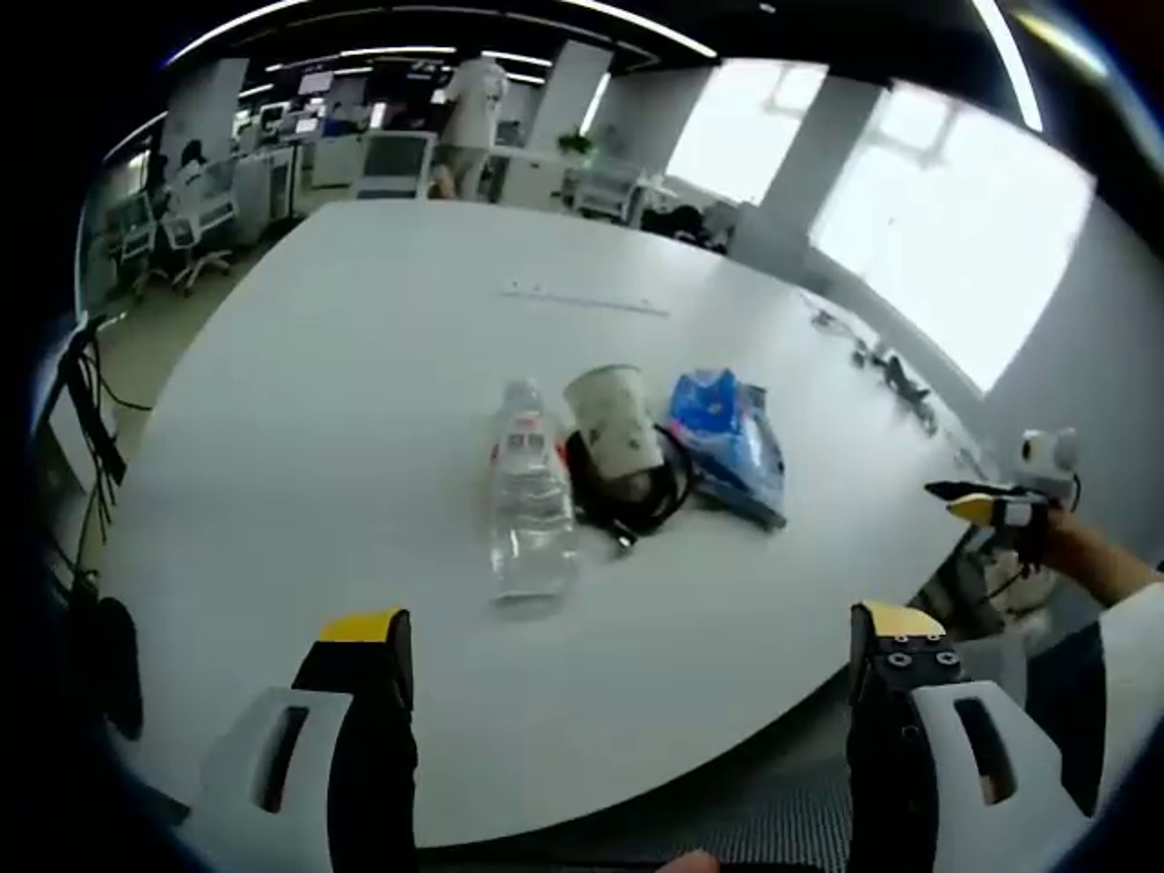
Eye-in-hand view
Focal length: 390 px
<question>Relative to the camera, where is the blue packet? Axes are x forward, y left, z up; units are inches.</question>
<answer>[15.5, -4.0, 1.3]</answer>
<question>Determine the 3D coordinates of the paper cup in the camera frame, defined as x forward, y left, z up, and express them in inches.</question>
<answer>[11.3, 0.3, 1.4]</answer>
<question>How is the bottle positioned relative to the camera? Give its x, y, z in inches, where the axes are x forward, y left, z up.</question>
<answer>[10.1, 2.3, -2.4]</answer>
